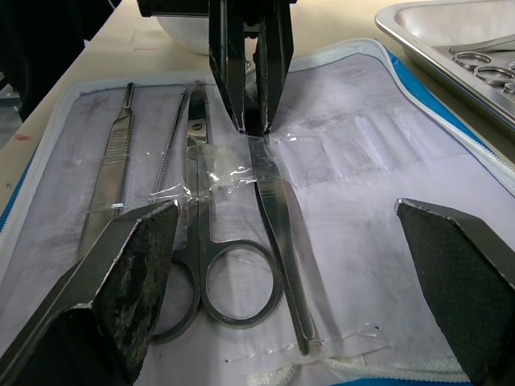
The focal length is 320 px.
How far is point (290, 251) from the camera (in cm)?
10.1
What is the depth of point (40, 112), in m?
0.159
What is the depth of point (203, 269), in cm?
9.7
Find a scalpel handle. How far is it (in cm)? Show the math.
Pixel: (113, 173)
Opposite edges: (99, 169), (125, 177)
Apparent size = sqrt((125 - 99)^2 + (177 - 169)^2) = 27 px
Actual size ≈ 1.1 cm
Depth = focal length * actual size / apparent size = 320 * 1.1 / 27 = 13.0 cm
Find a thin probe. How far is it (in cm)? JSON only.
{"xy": [166, 151], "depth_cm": 13.2}
